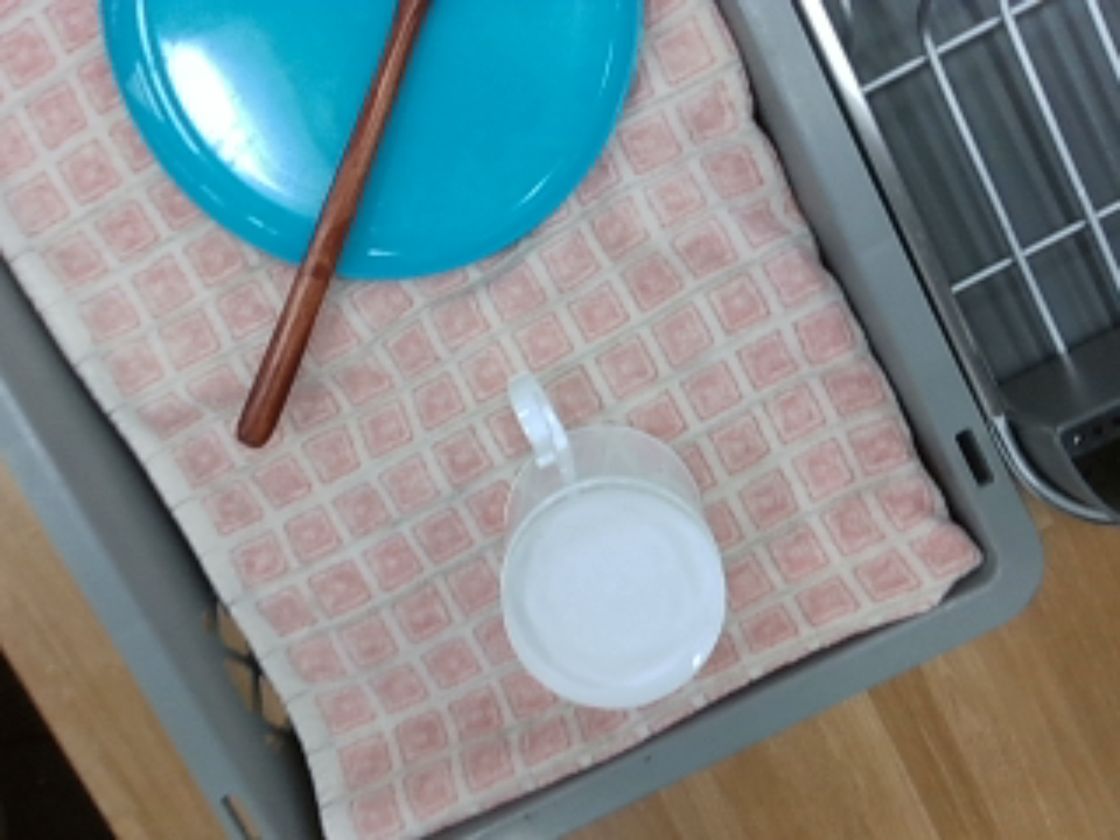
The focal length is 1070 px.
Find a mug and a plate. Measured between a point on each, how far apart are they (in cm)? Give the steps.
Mug: at (614, 579), depth ≈ 31.3 cm
Plate: at (446, 141), depth ≈ 36.4 cm
Difference across the image ≈ 15.2 cm
Depth difference = 36.4 - 31.3 = 5.1 cm
Total distance = √(difference across the image² + depth difference²) = √(15.2² + 5.1²) = 16.0 cm
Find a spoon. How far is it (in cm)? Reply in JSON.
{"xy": [337, 218], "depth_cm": 35.6}
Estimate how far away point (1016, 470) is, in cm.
35.7
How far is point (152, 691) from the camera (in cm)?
37.5
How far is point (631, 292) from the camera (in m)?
0.38
